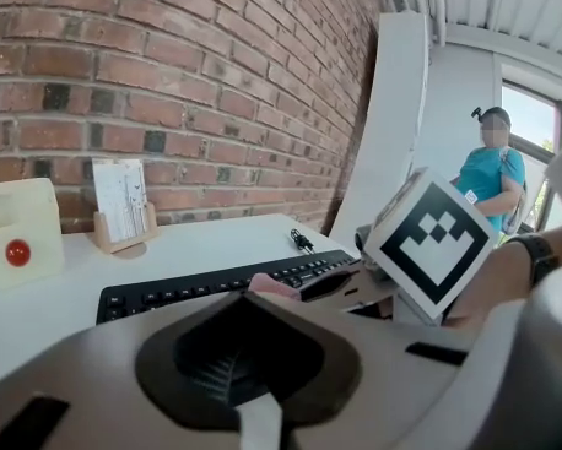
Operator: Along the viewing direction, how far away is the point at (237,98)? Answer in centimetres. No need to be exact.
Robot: 36 cm
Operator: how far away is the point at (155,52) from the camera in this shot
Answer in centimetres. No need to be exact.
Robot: 18 cm
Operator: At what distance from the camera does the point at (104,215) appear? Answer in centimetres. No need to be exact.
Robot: 19 cm
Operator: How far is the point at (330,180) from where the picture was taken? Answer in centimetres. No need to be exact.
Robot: 96 cm
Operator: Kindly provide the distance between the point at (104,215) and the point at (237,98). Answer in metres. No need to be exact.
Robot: 0.36 m
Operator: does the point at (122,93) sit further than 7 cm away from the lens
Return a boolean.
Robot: true
